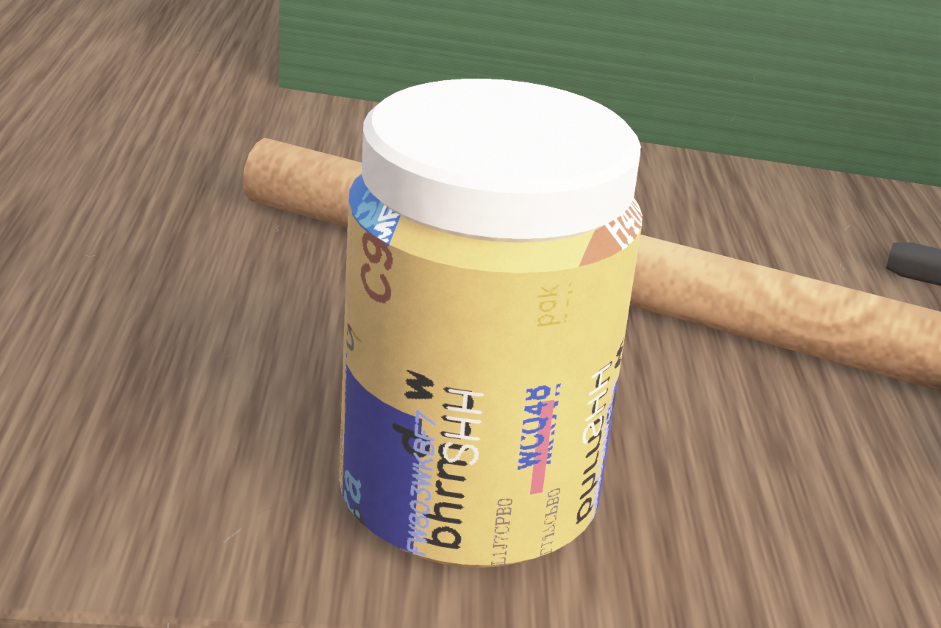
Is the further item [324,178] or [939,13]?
[939,13]

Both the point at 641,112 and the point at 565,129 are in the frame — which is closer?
the point at 565,129

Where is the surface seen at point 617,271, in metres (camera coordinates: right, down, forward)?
(0.034, -0.010, 0.318)

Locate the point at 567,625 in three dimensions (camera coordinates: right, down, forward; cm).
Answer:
(2.4, 7.6, 33.6)

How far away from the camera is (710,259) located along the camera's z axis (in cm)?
45.8

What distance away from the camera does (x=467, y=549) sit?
342mm

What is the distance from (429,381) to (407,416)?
13 mm

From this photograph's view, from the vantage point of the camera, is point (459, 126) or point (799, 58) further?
point (799, 58)

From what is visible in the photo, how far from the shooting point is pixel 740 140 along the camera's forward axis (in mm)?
598

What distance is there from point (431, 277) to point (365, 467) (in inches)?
2.49

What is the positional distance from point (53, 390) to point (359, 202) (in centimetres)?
13.8

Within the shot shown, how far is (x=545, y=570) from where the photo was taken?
35.4 centimetres

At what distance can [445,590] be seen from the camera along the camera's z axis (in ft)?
1.128

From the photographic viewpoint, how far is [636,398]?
427 millimetres

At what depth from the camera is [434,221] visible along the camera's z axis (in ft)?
0.995

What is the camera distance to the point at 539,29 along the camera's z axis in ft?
1.946

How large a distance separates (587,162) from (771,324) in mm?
161

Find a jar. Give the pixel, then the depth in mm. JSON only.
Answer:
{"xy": [485, 317], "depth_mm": 308}
